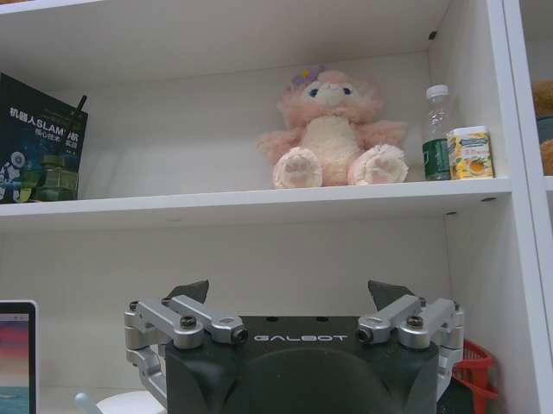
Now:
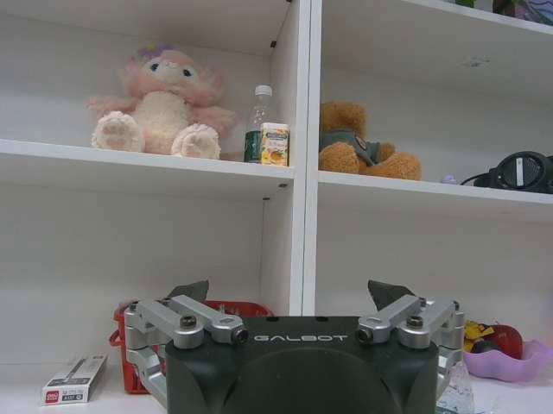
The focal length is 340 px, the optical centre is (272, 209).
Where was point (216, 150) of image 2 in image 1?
[404, 170]
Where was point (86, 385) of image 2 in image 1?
out of view
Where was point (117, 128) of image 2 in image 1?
[300, 165]
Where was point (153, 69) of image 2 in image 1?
[312, 95]
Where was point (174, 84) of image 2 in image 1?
[336, 106]
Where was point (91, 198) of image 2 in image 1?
[264, 232]
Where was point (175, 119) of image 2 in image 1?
[345, 142]
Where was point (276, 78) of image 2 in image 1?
[441, 73]
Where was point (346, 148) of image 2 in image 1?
out of view
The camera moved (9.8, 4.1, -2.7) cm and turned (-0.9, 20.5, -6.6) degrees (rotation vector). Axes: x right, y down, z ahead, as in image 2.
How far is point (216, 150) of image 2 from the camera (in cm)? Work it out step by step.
Same point in image 1: (404, 170)
Lens distortion: small
With the camera's turn undone = (404, 170) rotated by (0.9, -20.5, 6.6) degrees = (280, 175)
Parallax in x = 280 - 216 = 64 px
Pixels from centre = 280 - 272 = 8 px
Depth = (focal length * move right - pixels from centre * move ahead) / parallax = (340 * 9.8 - 8 * (-2.7)) / 64 = (3332 - (-21.6)) / 64 = 3353.6 / 64 = 52.4 cm
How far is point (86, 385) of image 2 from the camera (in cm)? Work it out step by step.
Same point in image 1: out of view, so can't triangulate
Depth ≈ 46.7 cm
